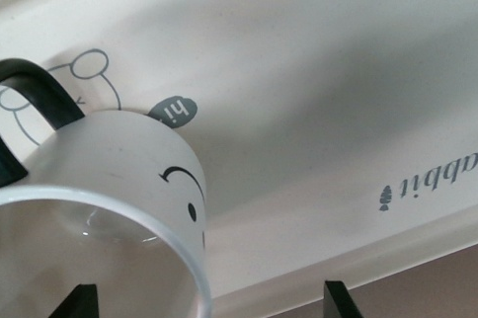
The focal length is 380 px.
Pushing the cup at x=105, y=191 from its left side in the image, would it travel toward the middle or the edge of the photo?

The middle.

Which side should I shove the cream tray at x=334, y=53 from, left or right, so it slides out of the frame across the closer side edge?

Left.

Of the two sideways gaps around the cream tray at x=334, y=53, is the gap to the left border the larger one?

Yes.

